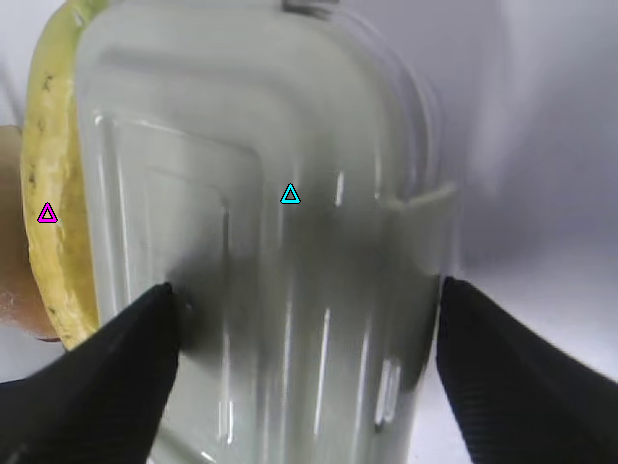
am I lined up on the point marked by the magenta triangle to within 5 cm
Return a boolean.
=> false
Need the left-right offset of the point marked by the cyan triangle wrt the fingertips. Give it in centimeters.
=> 0.3 cm to the left
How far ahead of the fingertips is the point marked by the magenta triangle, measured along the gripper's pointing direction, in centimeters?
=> ~9.9 cm
